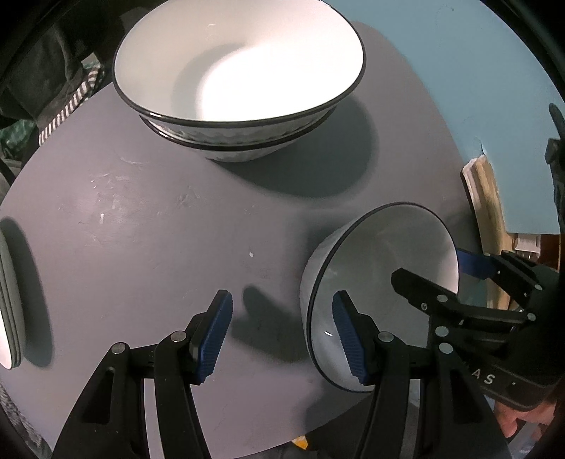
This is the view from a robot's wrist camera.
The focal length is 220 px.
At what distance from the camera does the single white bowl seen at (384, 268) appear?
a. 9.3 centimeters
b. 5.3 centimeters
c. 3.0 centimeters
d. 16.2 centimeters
d
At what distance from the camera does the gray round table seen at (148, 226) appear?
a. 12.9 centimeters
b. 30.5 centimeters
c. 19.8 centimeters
a
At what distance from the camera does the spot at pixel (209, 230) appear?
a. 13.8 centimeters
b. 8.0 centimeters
a
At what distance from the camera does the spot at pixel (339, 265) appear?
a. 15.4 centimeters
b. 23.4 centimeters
a
